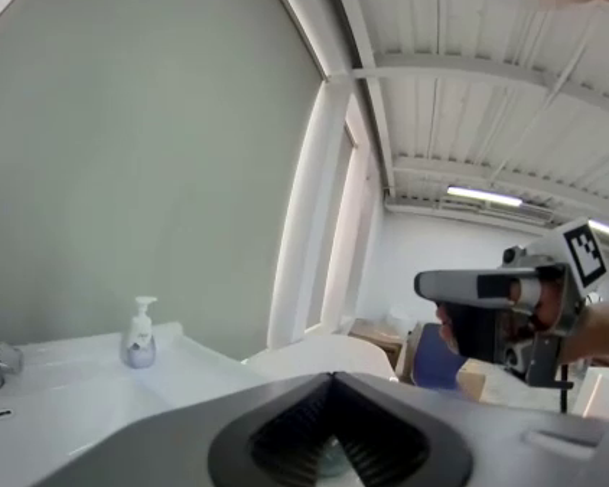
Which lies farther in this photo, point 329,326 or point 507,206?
point 507,206

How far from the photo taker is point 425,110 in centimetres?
195.5

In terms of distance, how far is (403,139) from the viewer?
8.347 feet

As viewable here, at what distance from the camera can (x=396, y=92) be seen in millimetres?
1867

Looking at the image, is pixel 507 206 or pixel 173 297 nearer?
pixel 173 297

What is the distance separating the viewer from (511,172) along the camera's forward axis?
2.218 metres

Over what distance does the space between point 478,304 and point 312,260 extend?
130.8 centimetres

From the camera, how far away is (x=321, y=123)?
4.896 feet

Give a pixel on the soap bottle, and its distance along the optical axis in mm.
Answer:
(139,334), 400 mm

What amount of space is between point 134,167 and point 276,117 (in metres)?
0.822

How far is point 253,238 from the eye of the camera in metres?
1.140

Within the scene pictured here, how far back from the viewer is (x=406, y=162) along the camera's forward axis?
288.4cm

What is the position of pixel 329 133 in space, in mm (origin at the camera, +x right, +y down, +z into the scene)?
(165, -777, 1462)

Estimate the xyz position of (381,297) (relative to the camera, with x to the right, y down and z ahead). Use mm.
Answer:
(1440, 1001, 3819)

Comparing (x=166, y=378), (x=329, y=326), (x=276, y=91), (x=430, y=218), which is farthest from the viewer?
(x=430, y=218)

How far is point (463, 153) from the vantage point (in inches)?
93.19

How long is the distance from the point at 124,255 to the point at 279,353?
855 millimetres

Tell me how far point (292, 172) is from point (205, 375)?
124.0 cm
